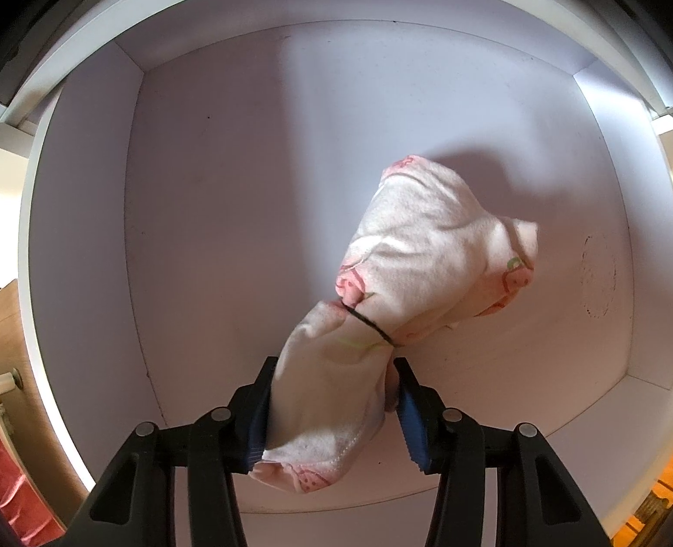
(1) Work out whether pixel (284,368) or pixel (223,171) is the more distant one.
Solution: pixel (223,171)
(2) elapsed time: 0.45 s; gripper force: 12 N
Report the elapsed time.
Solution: 0.45 s
(3) Looking at this photo, what's the depth of the white drawer seen at (229,207)? Report lengths in millimetres. Leave out the unit.
Solution: 147
(4) camera to pixel (311,194) distance pls
Report lengths in millimetres. Leave out the unit.
Solution: 148
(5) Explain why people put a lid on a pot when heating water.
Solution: A lid traps heat and steam, so the water boils faster and uses less energy.
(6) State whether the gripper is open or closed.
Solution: The gripper is partly open, with its two fingers apart on either side of the cloth bundle.
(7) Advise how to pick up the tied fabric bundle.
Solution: Grip it gently but firmly around a thick part of the fabric, and avoid snagging the dark tie around its middle.
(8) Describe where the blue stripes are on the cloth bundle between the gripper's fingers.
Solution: The cloth has no blue stripes; it is whitish with pink and red patterned patches.
(9) At what distance from the camera does pixel (300,65) appear? Report lengths in millimetres. Leave out the unit.
Solution: 147
